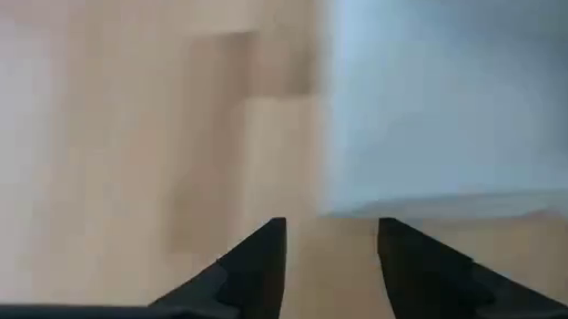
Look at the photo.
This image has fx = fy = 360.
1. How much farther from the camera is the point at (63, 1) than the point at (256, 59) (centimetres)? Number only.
2.9
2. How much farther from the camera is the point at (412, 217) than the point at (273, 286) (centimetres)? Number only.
5.8
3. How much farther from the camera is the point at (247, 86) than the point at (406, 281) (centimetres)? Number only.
7.3
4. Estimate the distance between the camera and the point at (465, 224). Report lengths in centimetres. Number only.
13.3
